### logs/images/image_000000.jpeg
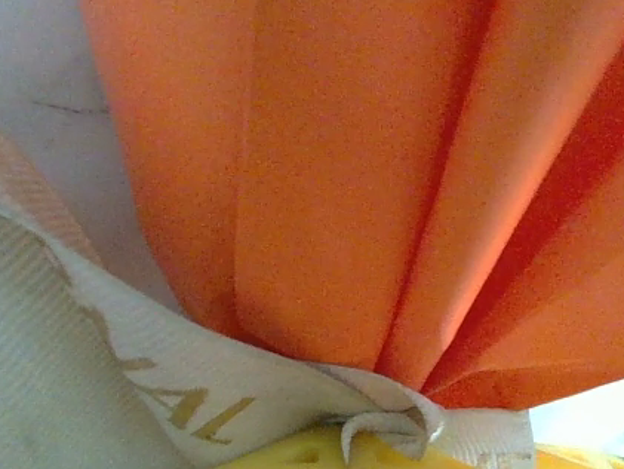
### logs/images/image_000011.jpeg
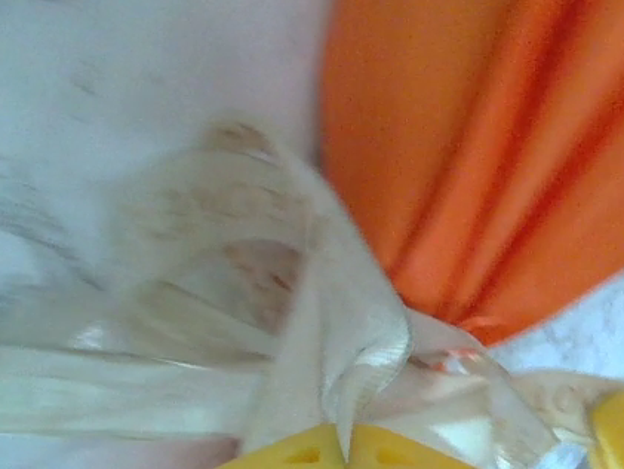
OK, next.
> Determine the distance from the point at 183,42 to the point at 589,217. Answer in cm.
11.0 centimetres
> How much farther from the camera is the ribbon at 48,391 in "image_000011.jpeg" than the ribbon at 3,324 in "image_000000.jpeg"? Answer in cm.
9.1 centimetres
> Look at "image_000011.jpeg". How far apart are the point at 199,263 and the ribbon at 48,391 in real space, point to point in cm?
5.2 centimetres
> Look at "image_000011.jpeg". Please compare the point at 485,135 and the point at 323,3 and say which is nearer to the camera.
The point at 485,135
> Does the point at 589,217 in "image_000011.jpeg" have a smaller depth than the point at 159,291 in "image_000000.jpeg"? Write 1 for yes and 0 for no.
0
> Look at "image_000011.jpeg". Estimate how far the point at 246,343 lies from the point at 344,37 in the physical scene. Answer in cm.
9.7 centimetres
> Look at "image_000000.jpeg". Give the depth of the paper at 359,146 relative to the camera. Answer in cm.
6.1 centimetres
